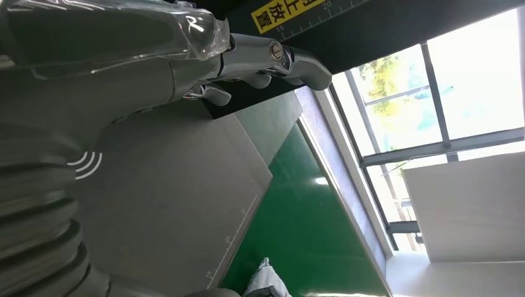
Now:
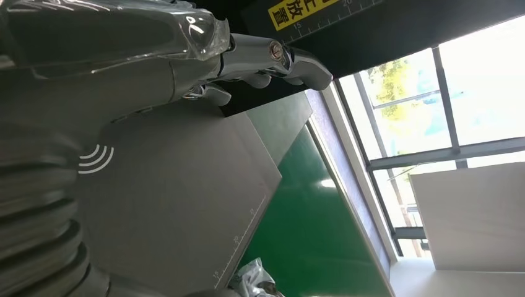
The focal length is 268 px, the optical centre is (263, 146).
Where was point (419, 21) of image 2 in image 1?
[396, 23]
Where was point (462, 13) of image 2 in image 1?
[435, 14]
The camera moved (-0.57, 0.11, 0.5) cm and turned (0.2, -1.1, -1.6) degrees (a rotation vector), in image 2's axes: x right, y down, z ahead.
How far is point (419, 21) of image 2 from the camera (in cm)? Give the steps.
In image 1: (396, 23)
Lens distortion: small
Corrected for the turn = (396, 23) rotated by (-0.2, 1.1, 1.6) degrees = (406, 27)
Shift in x = 406 - 419 = -13 px
Pixels from centre = 406 - 263 = 143 px
Depth = (focal length · move right - pixels from centre · move ahead) / shift = (268 · (-0.57) - 143 · 0.5) / (-13) = (-152.76 - 71.5) / (-13) = -224.26 / (-13) = 17.3 cm
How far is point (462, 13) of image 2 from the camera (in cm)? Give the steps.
In image 1: (435, 14)
Lens distortion: small
Corrected for the turn = (435, 14) rotated by (-0.2, 1.1, 1.6) degrees = (446, 18)
Shift in x = 446 - 462 = -16 px
Pixels from centre = 446 - 263 = 183 px
Depth = (focal length · move right - pixels from centre · move ahead) / shift = (268 · (-0.57) - 183 · 0.5) / (-16) = (-152.76 - 91.5) / (-16) = -244.26 / (-16) = 15.3 cm
